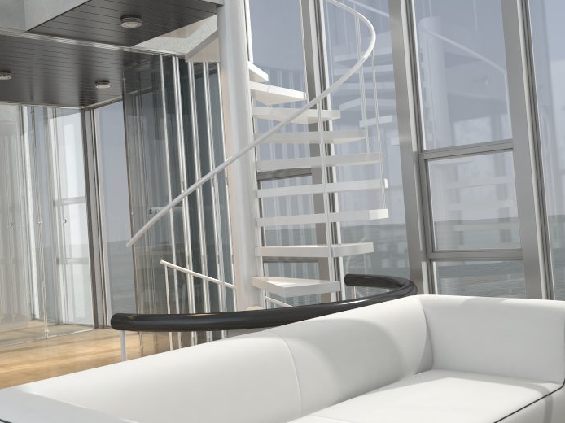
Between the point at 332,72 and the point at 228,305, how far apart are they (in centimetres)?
232

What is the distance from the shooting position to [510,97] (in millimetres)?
4985

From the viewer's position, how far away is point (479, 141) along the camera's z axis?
5282mm

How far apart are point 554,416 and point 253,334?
52.5 inches

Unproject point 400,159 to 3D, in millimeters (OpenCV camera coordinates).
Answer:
(915, -401, 5615)

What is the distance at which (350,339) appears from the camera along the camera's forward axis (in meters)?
3.33

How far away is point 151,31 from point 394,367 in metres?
3.30

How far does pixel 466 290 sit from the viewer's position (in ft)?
17.8

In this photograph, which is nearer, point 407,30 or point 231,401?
point 231,401

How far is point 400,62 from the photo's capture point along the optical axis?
18.3 feet

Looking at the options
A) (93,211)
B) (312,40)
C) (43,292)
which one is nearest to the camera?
(312,40)

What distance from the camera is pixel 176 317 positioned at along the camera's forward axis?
13.1 ft

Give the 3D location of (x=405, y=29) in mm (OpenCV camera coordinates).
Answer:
(952, -1406, 5575)

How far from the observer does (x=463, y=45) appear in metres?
5.33

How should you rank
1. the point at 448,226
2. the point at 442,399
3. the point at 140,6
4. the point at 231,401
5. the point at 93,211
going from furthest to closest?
the point at 93,211 → the point at 448,226 → the point at 140,6 → the point at 442,399 → the point at 231,401

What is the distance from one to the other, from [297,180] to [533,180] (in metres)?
2.22

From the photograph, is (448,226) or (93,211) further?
(93,211)

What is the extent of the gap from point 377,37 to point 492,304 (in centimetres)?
292

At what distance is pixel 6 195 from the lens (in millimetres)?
7911

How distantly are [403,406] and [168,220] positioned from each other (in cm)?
358

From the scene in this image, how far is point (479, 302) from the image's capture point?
369cm

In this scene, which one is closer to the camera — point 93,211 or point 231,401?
point 231,401

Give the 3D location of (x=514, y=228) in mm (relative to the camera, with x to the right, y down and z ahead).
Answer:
(1629, 121, 5133)
